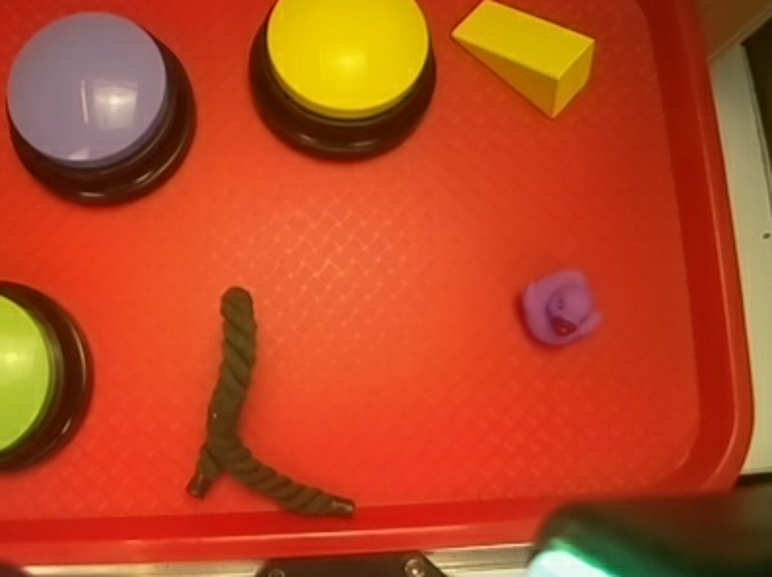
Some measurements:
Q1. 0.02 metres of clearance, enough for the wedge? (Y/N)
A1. N

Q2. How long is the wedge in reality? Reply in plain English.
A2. Along its longest axis, the wedge measures 0.071 metres.

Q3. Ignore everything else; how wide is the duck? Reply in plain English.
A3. From the image, the width of the duck is estimated at 0.035 metres.

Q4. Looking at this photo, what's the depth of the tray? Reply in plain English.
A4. The distance between the lens and the tray is 0.313 metres.

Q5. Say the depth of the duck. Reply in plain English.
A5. The duck appears at a camera distance of 0.311 metres.

